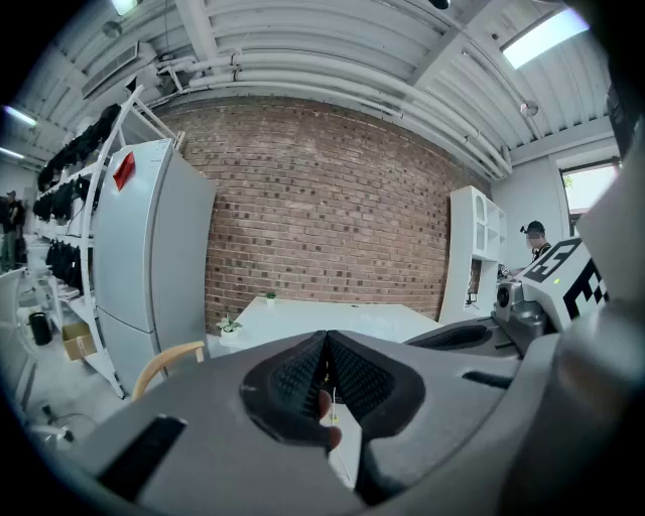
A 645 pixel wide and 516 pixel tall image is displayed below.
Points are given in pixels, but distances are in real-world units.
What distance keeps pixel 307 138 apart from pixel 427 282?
1753 mm

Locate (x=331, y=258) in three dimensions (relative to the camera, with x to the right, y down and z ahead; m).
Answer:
(0.045, 0.010, 1.170)

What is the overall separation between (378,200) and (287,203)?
759 millimetres

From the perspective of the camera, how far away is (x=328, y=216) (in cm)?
115.8

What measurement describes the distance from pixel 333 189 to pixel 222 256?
100.0 cm

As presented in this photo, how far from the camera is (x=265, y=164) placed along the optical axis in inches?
41.35

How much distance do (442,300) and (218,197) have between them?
2.37m

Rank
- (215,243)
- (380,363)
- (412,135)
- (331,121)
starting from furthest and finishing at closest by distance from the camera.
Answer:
1. (412,135)
2. (331,121)
3. (215,243)
4. (380,363)

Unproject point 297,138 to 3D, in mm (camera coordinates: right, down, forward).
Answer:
(-231, -1000, 1084)

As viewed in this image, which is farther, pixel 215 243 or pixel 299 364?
pixel 215 243

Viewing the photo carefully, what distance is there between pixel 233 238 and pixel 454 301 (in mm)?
2065

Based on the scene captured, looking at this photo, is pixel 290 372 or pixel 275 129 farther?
pixel 275 129

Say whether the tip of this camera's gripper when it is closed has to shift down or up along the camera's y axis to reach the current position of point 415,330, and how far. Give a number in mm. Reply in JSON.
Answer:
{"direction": "down", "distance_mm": 379}

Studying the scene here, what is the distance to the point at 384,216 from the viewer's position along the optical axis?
1.25m

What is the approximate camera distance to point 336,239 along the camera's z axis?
3.852 feet

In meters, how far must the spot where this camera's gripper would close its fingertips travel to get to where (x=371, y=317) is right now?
0.94

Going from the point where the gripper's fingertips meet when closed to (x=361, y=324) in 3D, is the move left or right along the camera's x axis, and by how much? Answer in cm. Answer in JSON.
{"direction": "right", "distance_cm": 20.3}

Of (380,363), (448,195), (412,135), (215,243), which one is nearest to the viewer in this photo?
(380,363)

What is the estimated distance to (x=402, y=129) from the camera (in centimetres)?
124.7

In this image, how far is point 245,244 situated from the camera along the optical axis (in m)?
1.05

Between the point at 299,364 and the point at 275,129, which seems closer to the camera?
the point at 299,364

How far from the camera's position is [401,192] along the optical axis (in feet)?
4.18

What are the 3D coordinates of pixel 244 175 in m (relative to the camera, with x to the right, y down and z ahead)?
(-0.630, -0.635, 1.025)

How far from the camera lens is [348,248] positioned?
1.19 m

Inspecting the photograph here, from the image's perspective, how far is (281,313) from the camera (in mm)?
842

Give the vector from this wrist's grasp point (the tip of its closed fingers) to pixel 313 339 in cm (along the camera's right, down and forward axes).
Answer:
(-1.6, 0.2, -1.5)

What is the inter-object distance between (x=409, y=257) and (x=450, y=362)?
4.781 ft
